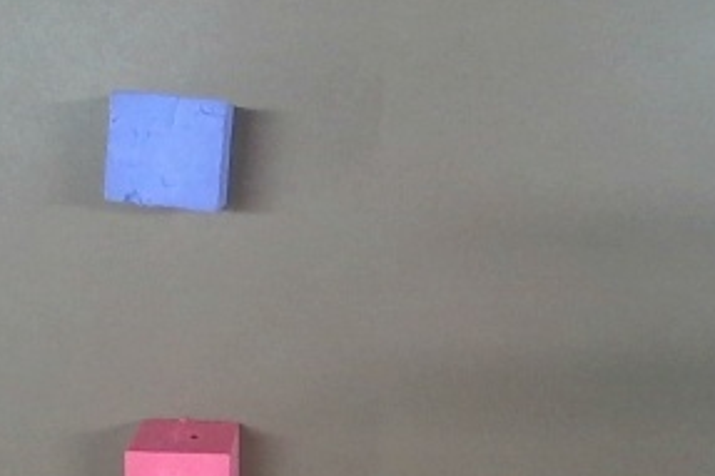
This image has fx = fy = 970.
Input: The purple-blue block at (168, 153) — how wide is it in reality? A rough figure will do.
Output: 66 mm
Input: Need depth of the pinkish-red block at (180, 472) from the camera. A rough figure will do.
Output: 546 mm
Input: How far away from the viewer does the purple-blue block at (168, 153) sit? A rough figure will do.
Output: 514 mm
